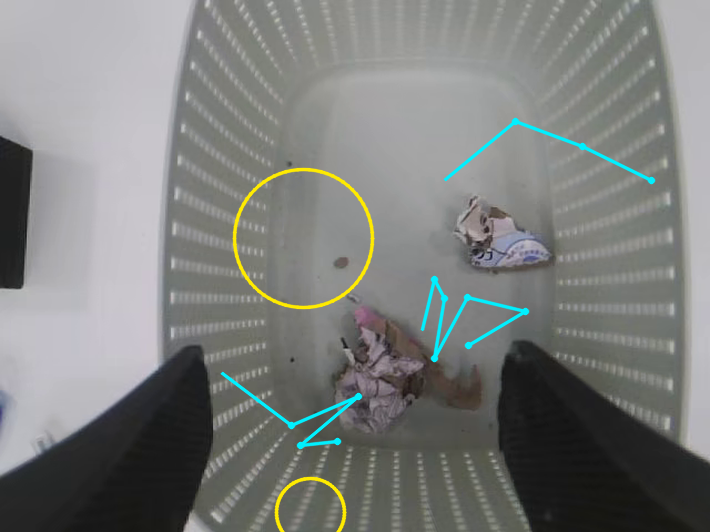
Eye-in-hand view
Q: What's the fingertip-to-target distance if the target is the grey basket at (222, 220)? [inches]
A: 4.2 inches
